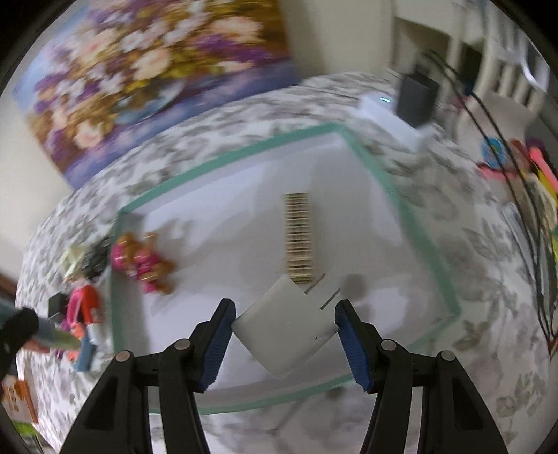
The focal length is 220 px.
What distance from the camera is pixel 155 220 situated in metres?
0.229

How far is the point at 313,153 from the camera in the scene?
9.13 inches

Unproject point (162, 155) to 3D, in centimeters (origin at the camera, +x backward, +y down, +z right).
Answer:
(-29.1, -14.8, -19.7)

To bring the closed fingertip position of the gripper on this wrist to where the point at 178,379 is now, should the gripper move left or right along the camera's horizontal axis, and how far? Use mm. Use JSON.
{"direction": "left", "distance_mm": 37}

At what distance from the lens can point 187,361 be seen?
0.227 ft

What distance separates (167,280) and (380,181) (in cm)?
23.0

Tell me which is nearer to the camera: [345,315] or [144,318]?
[345,315]

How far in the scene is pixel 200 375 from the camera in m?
0.064

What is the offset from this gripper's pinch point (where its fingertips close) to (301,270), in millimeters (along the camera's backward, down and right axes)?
(-33, -18, 13)

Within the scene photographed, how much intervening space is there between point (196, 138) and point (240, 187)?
0.157 metres

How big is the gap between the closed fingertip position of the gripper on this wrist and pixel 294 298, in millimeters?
27

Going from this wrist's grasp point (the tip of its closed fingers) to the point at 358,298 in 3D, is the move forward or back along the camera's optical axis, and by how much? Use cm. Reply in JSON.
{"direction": "forward", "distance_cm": 3.2}

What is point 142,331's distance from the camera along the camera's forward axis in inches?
6.82

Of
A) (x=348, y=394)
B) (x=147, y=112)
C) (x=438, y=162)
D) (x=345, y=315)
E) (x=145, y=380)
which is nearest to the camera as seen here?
(x=145, y=380)

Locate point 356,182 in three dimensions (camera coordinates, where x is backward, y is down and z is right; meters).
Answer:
(-0.208, -0.066, 0.077)

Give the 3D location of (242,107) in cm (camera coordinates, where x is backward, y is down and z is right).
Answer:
(-31.2, -23.9, -6.9)

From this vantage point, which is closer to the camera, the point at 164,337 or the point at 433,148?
the point at 164,337

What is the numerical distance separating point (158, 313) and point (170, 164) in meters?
0.216

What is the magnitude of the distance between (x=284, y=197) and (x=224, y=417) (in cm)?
20.4

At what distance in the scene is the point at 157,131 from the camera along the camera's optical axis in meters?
0.331

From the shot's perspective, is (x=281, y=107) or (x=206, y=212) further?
(x=281, y=107)

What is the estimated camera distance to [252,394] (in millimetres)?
141

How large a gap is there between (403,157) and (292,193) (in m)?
0.157

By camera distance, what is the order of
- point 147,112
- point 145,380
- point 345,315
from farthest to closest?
point 147,112
point 345,315
point 145,380

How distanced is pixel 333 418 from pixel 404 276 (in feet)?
0.433

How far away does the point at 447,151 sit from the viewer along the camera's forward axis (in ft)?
0.716

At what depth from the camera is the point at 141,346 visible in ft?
0.547
